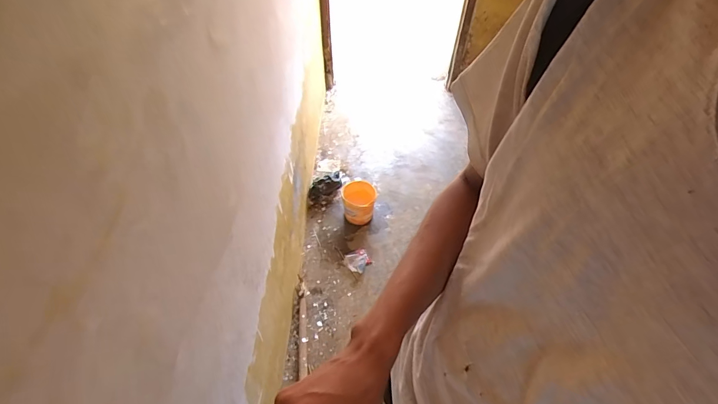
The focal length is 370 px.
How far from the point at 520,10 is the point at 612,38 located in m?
0.120

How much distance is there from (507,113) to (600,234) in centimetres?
14.5

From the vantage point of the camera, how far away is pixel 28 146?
307 mm

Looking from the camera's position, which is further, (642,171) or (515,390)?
(515,390)

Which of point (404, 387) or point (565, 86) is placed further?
point (404, 387)

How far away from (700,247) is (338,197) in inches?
65.40

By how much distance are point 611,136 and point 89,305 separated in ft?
1.489

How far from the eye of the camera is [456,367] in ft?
1.168

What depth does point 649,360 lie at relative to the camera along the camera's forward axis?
189 mm

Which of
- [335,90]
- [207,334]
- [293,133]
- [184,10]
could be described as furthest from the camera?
[335,90]

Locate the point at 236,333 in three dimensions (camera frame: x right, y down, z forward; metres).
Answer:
(-0.270, 0.288, 0.811)

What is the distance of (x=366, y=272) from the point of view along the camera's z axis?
1.577m

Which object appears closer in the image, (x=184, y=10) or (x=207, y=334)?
(x=184, y=10)

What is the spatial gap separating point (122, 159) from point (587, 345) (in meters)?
0.461

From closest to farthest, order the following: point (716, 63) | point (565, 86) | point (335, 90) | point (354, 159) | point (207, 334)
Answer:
1. point (716, 63)
2. point (565, 86)
3. point (207, 334)
4. point (354, 159)
5. point (335, 90)

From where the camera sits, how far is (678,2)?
174mm

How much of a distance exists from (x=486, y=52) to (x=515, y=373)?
11.00 inches

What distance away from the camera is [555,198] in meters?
0.231

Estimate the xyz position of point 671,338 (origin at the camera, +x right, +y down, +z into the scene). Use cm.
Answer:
(15.0, 6.5, 17.7)

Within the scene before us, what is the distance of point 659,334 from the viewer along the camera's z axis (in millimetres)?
182

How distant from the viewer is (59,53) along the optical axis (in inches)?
13.18

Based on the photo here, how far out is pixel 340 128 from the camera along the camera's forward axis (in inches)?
82.14

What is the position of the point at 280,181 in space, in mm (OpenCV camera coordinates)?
(-251, -67, 1179)
